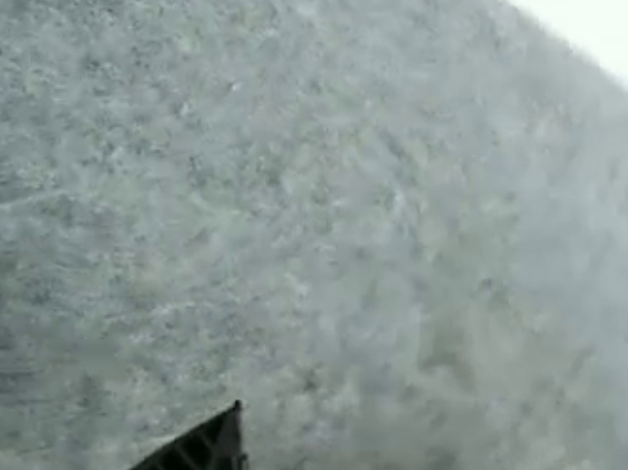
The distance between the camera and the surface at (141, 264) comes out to 0.22m.
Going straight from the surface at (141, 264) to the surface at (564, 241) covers 0.20m.
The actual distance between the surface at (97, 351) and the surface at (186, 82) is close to 0.10m.
